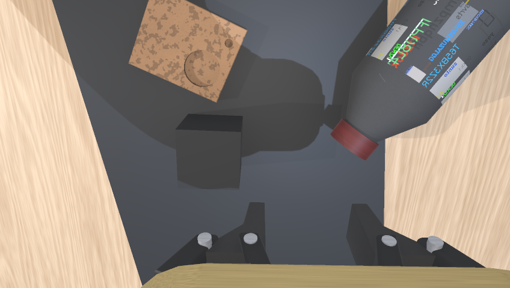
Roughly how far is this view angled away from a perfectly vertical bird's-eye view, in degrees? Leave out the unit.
19
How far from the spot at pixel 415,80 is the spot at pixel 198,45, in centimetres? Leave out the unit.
14
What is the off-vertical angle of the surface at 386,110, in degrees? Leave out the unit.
57
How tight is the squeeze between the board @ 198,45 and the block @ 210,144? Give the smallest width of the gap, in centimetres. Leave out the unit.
1
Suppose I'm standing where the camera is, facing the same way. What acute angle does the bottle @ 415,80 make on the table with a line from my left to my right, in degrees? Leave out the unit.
56
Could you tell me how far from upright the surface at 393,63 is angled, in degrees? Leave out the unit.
44
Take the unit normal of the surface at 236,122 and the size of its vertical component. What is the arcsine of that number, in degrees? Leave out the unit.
0
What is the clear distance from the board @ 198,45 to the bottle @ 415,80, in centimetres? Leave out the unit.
7
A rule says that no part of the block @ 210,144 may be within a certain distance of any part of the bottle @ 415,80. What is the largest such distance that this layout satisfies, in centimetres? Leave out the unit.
6
